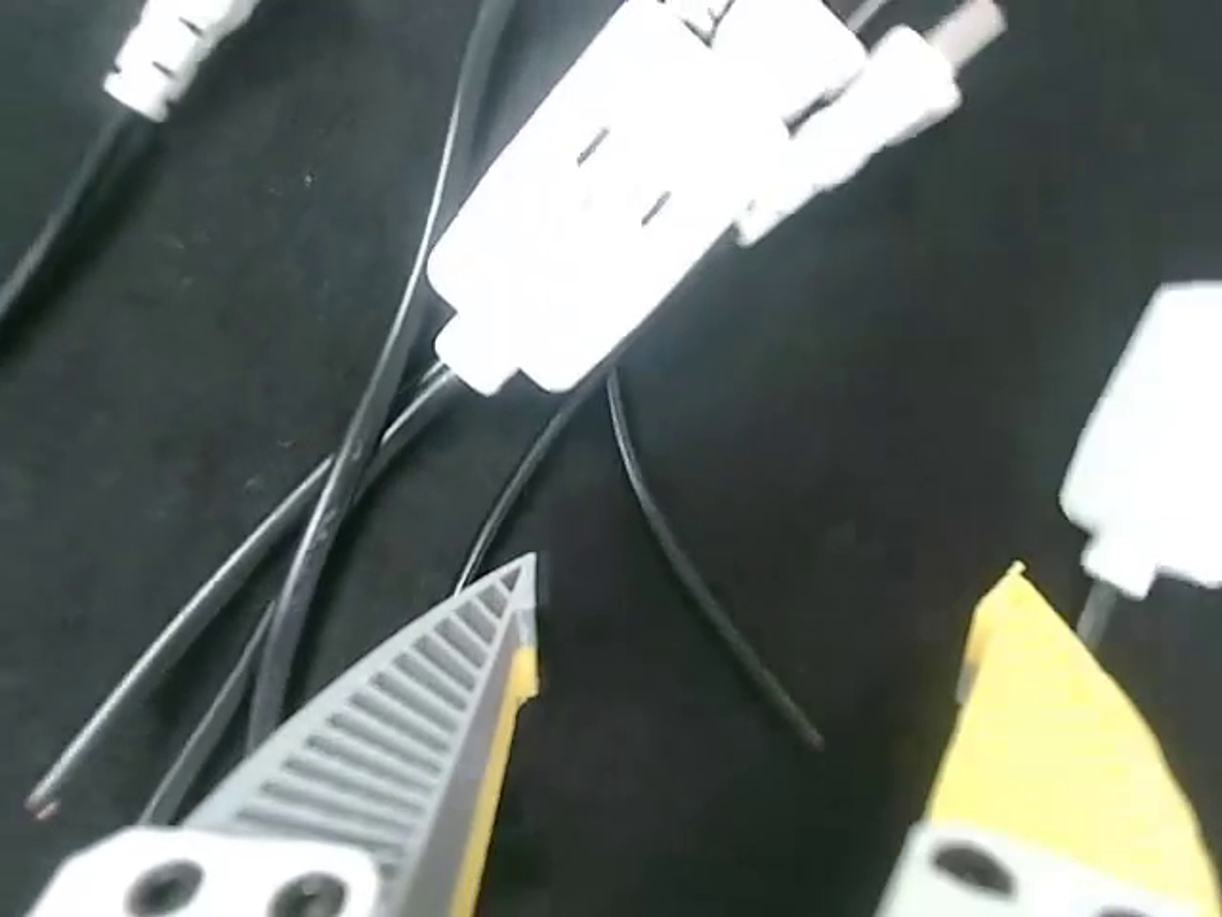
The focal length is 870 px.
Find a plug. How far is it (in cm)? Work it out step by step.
Pixel: (1142, 482)
Endpoints: (1140, 321), (1140, 597)
Span in the image = 597 - 321 = 276 px
True span ≈ 5.3 cm
Depth = focal length · true span / span in the image = 870 · 5.3 / 276 = 16.7 cm
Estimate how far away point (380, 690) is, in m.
0.100
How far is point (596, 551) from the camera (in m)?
0.151
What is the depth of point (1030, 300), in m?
0.164
